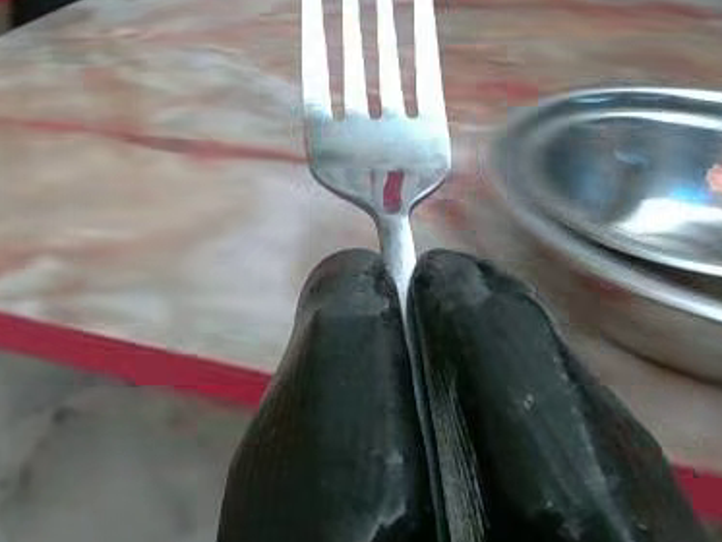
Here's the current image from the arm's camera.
1. Does the camera see point [494, 457] from a shorter distance than point [10, 155]? Return a boolean.
True
2. what is distance of point [16, 128] to the camera
Around 0.38 meters
3. In this photo, does point [105, 155] lie less than 0.16 meters from the point the shot was taken from? Return a boolean.
False
4. How far does point [184, 20] lie from the point of view of this shot?
Around 0.56 meters
